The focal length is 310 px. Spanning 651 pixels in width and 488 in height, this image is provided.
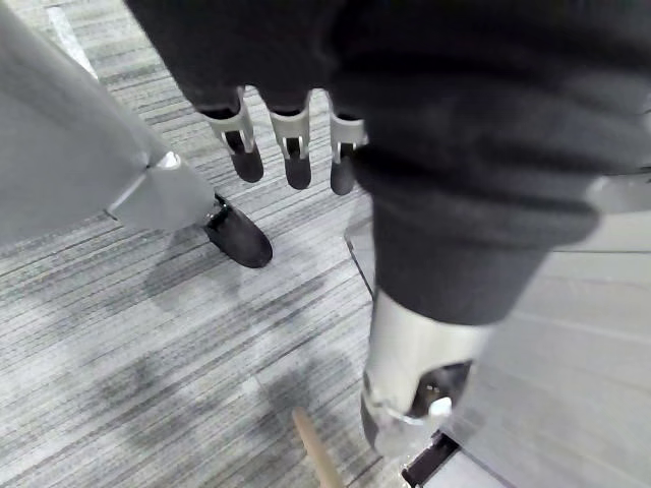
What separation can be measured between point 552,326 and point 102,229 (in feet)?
1.916

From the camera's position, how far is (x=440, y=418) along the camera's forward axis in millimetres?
101

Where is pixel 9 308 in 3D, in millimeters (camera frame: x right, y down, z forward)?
(-454, 78, 427)

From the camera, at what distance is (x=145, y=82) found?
490 millimetres

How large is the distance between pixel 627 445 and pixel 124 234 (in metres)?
0.647

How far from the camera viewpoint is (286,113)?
0.119m

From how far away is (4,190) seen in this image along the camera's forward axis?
116 mm

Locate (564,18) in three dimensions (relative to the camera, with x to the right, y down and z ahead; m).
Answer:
(0.029, -0.030, 0.039)

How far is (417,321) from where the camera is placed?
0.070 metres

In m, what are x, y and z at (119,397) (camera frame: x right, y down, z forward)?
(-0.327, 0.221, 0.471)

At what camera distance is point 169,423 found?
0.494m

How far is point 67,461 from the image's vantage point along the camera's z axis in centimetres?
44.8

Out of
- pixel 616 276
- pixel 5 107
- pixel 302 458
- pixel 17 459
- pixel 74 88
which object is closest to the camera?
pixel 5 107

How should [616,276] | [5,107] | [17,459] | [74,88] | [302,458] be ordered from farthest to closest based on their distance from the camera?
[302,458] → [17,459] → [616,276] → [74,88] → [5,107]

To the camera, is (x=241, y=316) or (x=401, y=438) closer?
(x=401, y=438)

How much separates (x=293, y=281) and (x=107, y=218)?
12.03 inches

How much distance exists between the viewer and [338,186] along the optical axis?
0.148 m

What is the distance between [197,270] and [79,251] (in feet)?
0.534

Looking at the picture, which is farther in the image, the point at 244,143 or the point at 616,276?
the point at 616,276

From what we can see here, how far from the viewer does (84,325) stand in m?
0.458

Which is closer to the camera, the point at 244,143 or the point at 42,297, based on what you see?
the point at 244,143

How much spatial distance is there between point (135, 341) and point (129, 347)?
0.039 feet

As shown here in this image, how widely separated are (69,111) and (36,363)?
19.68 inches
